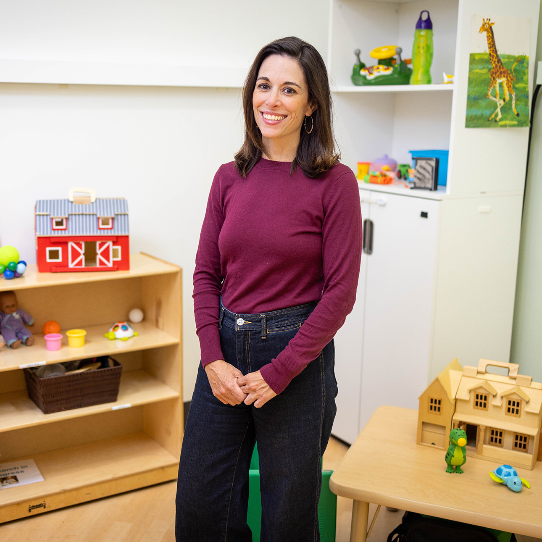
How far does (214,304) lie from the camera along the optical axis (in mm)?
1481

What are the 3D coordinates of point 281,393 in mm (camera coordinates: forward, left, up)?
(1367, -25, -279)

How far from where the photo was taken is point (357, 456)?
1759 mm

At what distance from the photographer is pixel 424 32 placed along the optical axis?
2.45 m

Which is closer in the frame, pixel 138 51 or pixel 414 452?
pixel 414 452

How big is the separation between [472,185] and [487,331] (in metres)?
0.62

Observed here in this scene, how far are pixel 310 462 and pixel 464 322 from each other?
129 centimetres

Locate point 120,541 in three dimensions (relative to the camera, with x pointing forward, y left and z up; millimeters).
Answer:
(2109, 530, -956)

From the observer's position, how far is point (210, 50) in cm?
262

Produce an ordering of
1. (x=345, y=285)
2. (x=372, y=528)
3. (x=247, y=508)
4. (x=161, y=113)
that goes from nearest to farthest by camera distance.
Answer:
(x=345, y=285)
(x=247, y=508)
(x=372, y=528)
(x=161, y=113)

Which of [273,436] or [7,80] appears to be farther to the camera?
[7,80]

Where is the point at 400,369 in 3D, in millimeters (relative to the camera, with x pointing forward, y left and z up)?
(2512, -545, -414)

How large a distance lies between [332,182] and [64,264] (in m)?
1.32

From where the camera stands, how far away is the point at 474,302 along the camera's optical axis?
8.02ft

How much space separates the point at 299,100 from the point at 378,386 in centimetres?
159

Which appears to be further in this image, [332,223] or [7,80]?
[7,80]

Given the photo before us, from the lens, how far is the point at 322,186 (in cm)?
134

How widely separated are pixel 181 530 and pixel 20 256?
140 cm

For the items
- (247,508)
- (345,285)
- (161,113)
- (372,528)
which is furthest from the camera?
(161,113)

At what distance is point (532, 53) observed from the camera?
2326 millimetres

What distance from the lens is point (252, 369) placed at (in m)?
1.38

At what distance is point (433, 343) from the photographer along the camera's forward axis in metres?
2.38

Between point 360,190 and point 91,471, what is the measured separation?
1.63m
